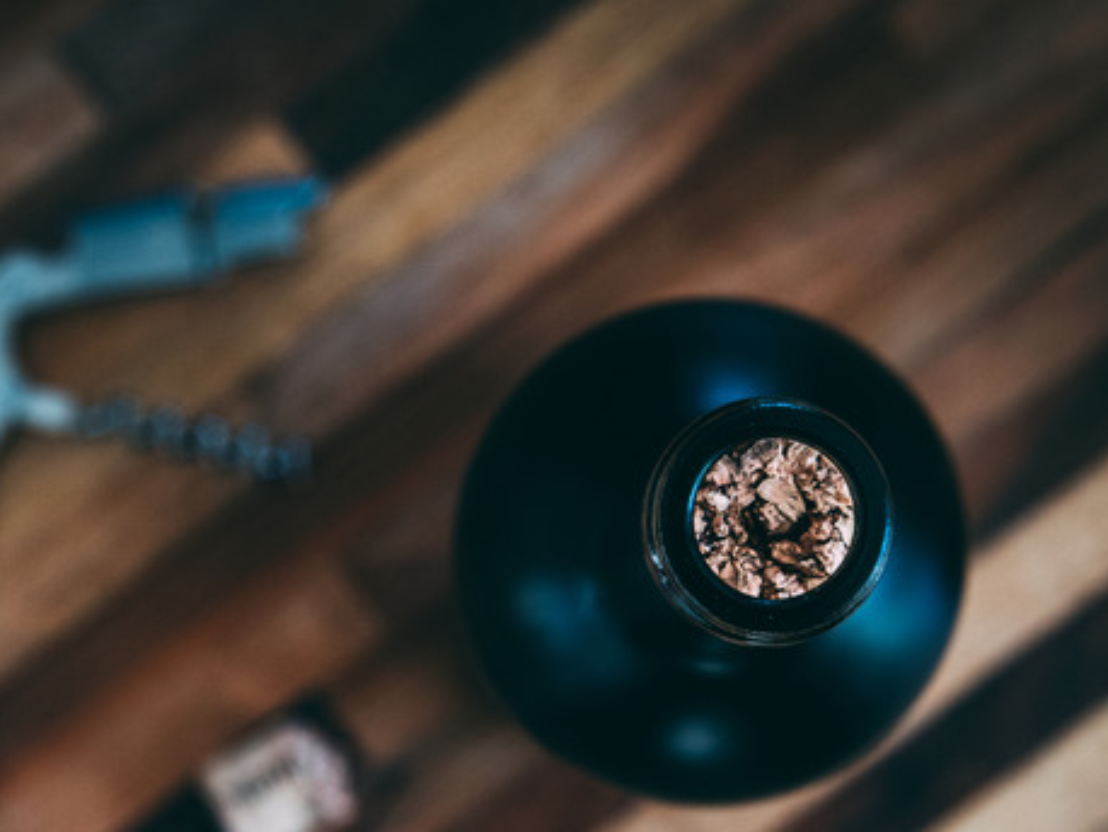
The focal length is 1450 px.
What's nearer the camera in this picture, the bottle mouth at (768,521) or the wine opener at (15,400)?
Looks like the bottle mouth.
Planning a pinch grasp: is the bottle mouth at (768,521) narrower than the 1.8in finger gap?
Yes
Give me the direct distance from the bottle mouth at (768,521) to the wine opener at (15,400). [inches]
Straight line: 7.3in.
